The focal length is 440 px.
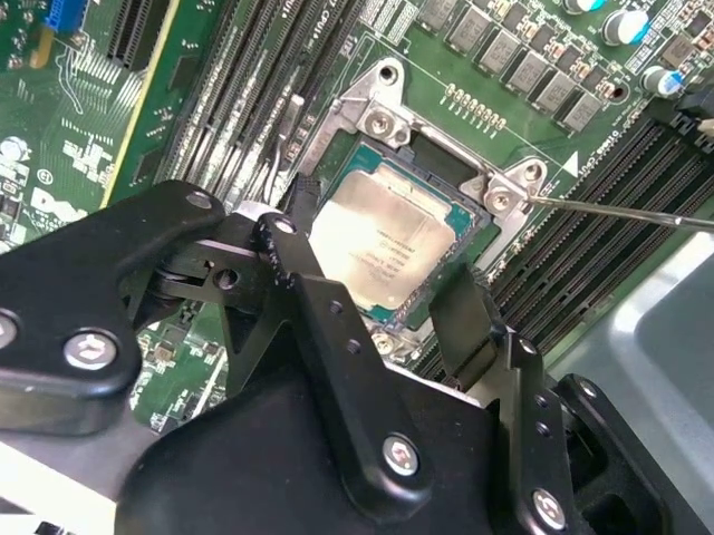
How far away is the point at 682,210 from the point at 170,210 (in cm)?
16.1

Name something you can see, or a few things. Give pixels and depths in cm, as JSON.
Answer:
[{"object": "motherboard socket", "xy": [379, 123], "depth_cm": 13.4}, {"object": "thin socket lever", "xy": [625, 212], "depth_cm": 10.9}, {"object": "cpu", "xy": [385, 240], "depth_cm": 15.0}]

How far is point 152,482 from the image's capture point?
0.053 m

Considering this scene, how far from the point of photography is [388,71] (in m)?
0.132

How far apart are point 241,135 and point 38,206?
81mm

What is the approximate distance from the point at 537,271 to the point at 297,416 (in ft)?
0.393

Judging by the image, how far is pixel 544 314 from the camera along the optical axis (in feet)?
0.556

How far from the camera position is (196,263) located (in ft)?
0.324

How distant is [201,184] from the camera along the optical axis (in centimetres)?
14.8

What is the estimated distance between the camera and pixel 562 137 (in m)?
0.139

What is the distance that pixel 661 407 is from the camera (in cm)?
13.9

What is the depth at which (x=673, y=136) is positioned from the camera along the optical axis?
0.449ft

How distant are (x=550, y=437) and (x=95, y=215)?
0.097 meters

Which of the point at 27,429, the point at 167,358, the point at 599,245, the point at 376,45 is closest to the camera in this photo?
the point at 27,429

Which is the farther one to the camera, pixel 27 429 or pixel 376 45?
pixel 376 45

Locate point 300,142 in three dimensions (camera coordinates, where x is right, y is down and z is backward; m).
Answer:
(-0.018, -0.039, -0.142)

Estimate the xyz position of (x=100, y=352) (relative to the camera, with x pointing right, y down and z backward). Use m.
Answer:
(-0.035, 0.012, -0.059)

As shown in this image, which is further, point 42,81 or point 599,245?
point 599,245
